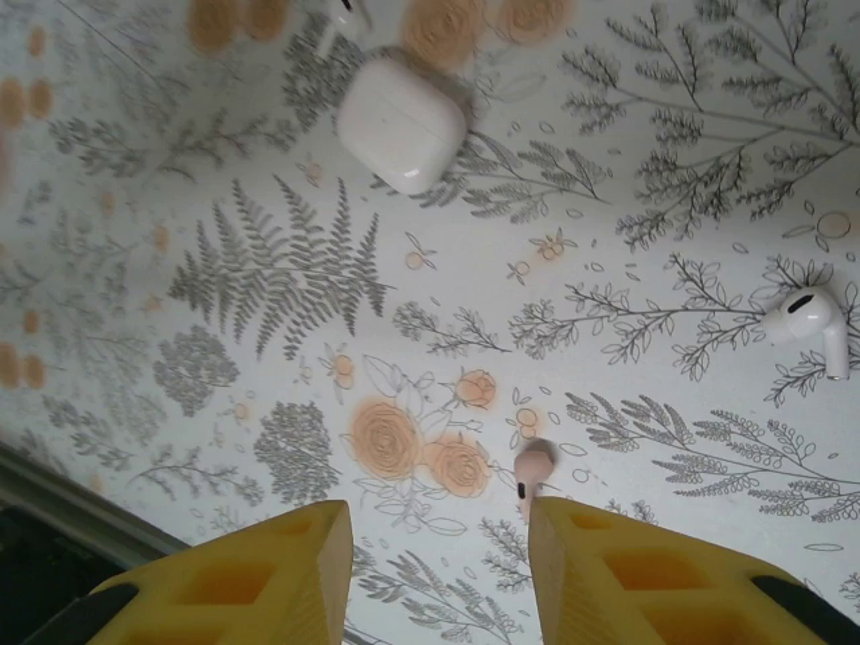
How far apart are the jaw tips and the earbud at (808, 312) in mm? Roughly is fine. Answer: 145
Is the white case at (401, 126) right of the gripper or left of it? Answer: left
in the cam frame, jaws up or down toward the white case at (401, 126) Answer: up
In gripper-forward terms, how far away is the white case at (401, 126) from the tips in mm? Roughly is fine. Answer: 165
